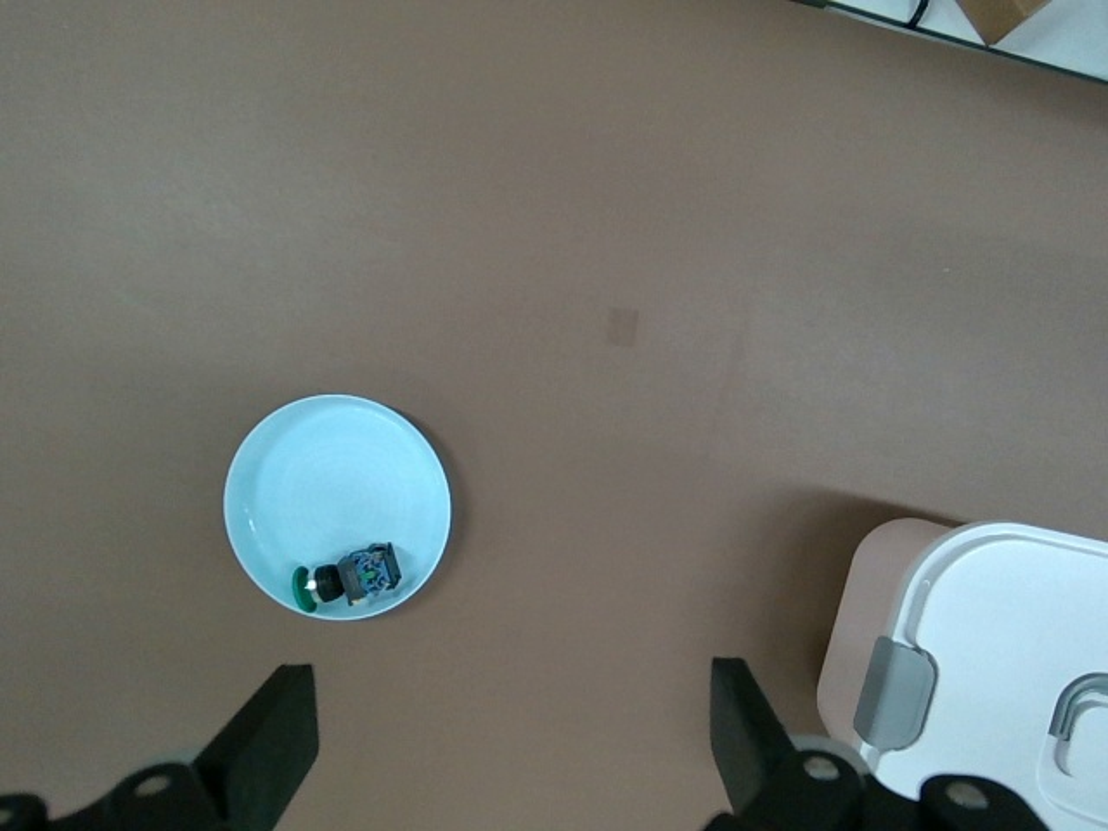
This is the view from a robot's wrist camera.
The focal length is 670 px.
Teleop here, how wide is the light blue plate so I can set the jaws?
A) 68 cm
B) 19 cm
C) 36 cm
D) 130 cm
B

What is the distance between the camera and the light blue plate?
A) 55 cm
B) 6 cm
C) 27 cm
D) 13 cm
A

